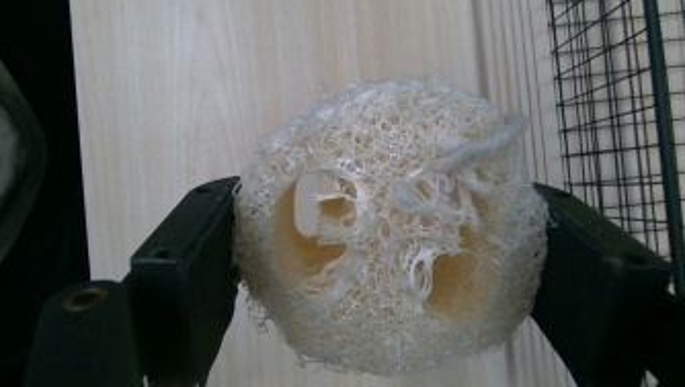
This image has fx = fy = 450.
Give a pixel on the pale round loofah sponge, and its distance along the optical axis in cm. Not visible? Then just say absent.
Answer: [390, 226], 7.1 cm
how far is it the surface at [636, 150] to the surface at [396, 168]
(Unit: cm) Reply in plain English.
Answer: 20.6 cm
